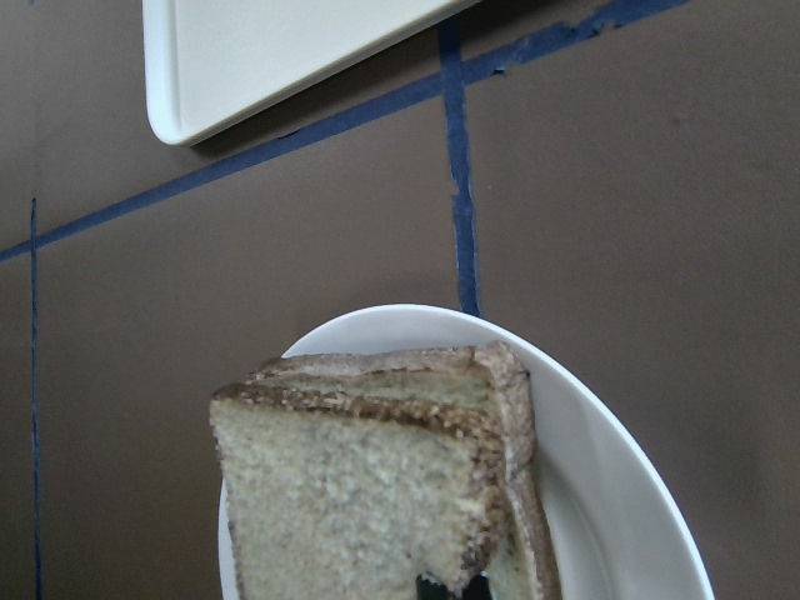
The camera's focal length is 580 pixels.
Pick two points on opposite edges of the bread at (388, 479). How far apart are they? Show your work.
True size ≈ 9.4 cm
Opposite edges: (229, 491), (531, 470)
Size in pixels = sqrt((531 - 229)^2 + (491 - 470)^2) = 303 px
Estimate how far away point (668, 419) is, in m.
0.180
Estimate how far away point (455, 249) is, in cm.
22.9
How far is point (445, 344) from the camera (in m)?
0.193
